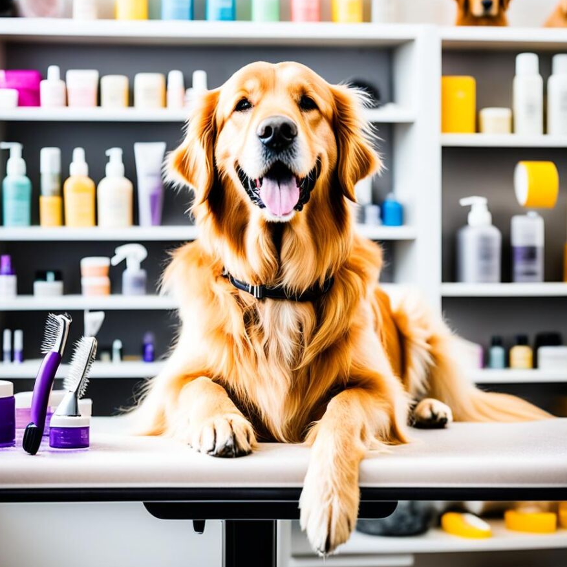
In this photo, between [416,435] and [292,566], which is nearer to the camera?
[416,435]

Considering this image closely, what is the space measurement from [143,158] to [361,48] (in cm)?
86

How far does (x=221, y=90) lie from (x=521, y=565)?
70.1 inches

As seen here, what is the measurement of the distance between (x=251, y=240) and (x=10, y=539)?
5.39 feet

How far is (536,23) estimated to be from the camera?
281 centimetres

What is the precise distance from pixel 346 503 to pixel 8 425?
1.49ft

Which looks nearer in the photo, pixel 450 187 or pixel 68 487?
pixel 68 487

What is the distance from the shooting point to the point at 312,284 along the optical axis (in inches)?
47.5

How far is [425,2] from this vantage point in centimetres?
274

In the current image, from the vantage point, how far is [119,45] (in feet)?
8.62

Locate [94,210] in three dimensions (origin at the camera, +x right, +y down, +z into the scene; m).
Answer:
(-0.61, -0.24, 2.52)

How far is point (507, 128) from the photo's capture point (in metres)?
2.61

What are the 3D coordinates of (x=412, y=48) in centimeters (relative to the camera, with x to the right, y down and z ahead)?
(42, -77, 253)

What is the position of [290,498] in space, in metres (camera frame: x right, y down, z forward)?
(0.01, 0.25, 0.89)

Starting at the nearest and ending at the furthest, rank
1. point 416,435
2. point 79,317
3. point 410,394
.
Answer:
point 416,435 → point 410,394 → point 79,317

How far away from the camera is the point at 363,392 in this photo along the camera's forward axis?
1.13 meters

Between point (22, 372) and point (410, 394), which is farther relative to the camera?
point (22, 372)

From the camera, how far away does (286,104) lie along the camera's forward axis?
1215mm

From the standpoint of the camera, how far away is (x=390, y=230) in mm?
2530

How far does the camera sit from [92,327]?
2.29 m

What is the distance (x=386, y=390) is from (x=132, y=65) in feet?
6.21

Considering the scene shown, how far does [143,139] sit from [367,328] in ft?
5.45

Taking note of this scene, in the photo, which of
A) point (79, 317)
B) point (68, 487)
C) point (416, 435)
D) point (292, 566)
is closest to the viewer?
point (68, 487)
